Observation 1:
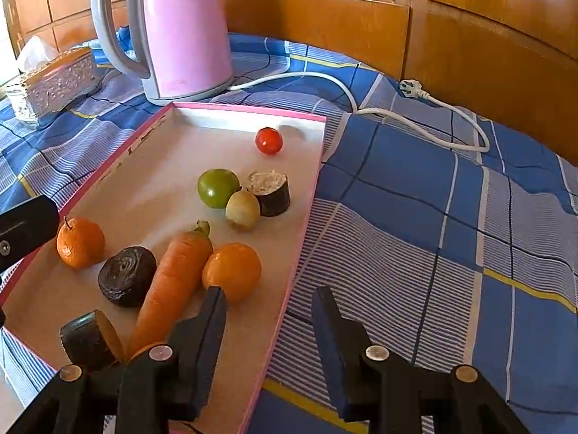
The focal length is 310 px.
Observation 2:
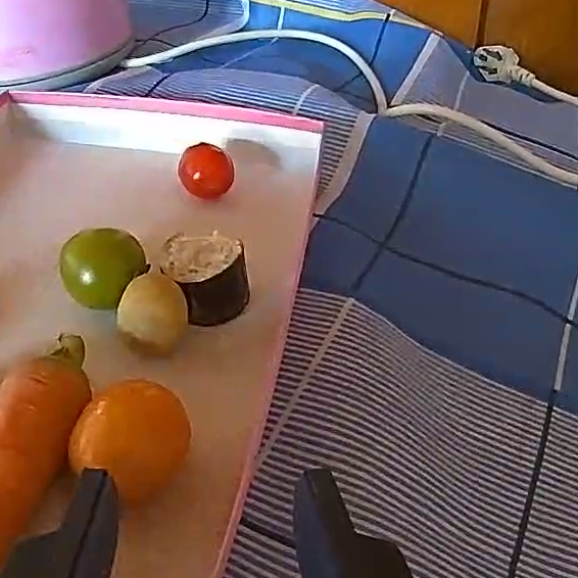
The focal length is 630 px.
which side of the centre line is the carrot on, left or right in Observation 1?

left

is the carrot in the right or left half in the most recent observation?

left

